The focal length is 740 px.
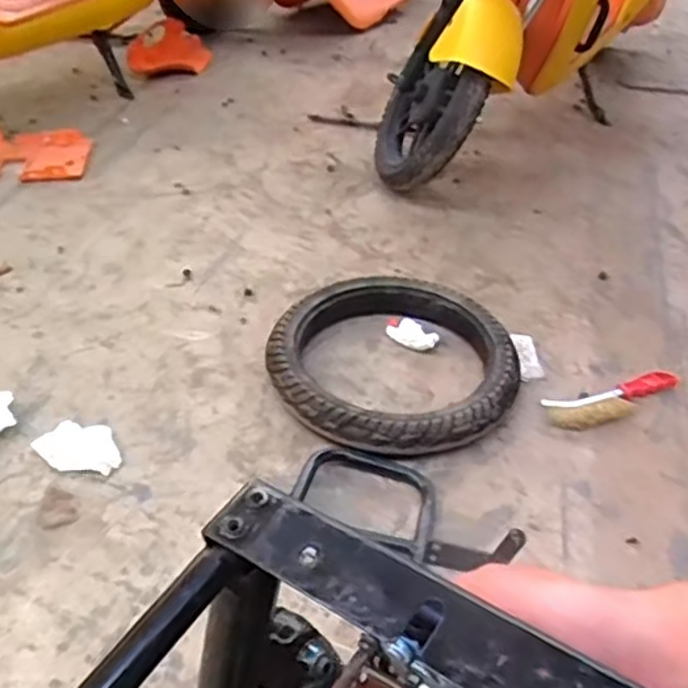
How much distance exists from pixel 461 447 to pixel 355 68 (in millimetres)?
1400

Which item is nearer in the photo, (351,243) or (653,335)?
(653,335)

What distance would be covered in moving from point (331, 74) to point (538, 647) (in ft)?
6.377

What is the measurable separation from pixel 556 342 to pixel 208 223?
2.198 ft

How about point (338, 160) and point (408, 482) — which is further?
point (338, 160)

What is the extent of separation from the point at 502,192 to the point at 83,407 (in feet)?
3.187

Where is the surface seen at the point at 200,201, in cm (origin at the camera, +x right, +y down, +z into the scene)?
(-28.3, -28.0, 144.6)

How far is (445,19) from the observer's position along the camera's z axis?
53.06 inches

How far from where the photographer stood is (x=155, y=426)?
3.276 feet

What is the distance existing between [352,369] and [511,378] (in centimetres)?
23.4

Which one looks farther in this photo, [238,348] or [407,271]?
[407,271]

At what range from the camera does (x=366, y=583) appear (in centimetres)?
28.4

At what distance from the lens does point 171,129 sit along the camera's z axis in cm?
172.0

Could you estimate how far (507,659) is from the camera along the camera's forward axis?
0.835ft

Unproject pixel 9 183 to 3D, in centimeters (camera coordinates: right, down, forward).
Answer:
(-67.5, -32.5, 148.4)

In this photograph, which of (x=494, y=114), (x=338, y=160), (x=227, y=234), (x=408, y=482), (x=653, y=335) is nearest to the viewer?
(x=408, y=482)

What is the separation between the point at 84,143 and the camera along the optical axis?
1.613 meters

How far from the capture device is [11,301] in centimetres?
118.9

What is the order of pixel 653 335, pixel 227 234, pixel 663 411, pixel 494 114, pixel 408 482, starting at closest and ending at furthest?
pixel 408 482 → pixel 663 411 → pixel 653 335 → pixel 227 234 → pixel 494 114

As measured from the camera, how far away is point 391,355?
1121mm

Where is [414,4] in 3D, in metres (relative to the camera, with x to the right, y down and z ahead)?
(0.240, -1.158, 2.509)

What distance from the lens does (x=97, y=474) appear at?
0.929 metres

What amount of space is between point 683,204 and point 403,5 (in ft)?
4.384
